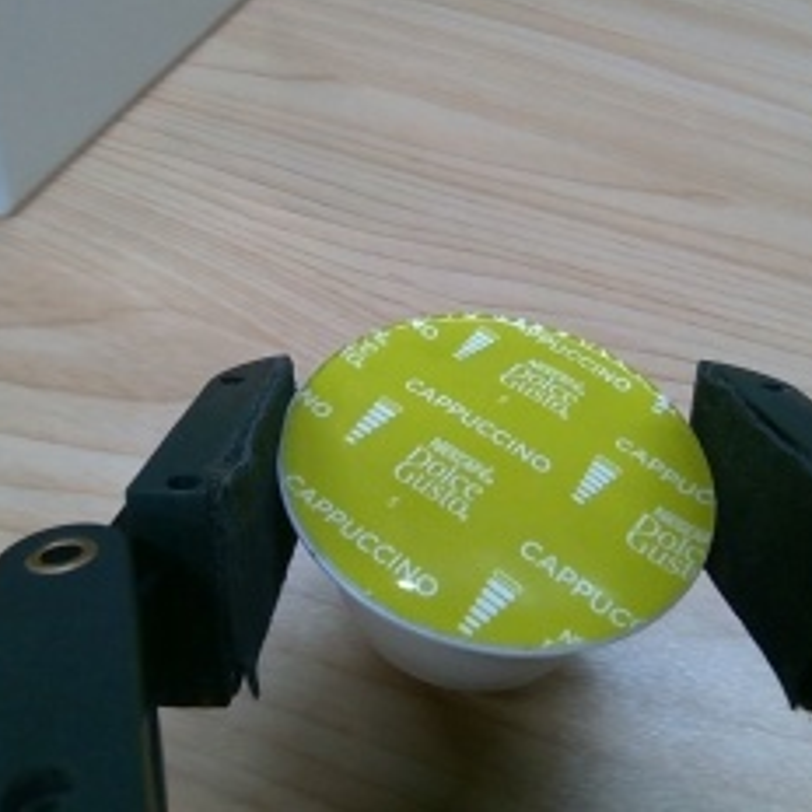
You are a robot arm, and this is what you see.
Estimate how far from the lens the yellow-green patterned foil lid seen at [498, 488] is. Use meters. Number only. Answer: 0.084
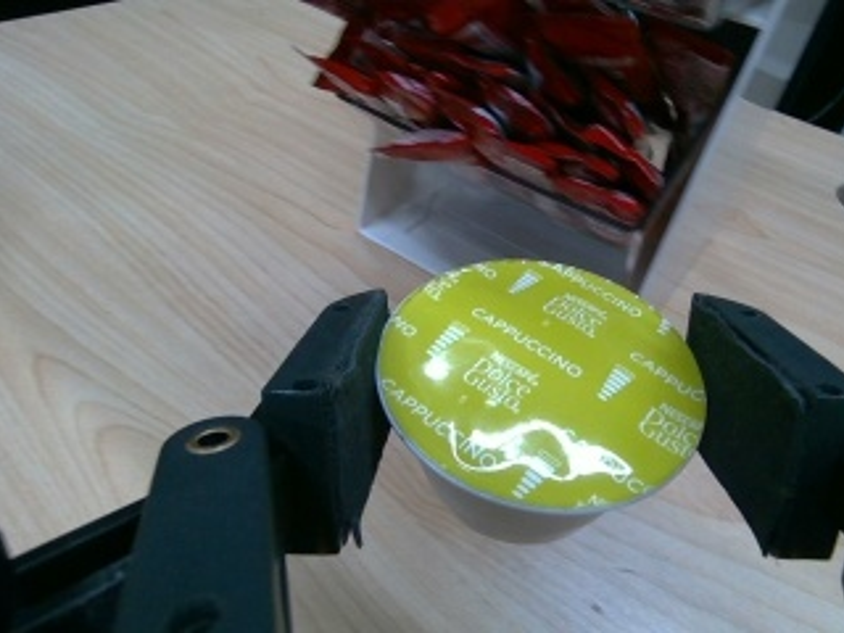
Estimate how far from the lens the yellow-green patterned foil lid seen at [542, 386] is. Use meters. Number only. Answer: 0.084
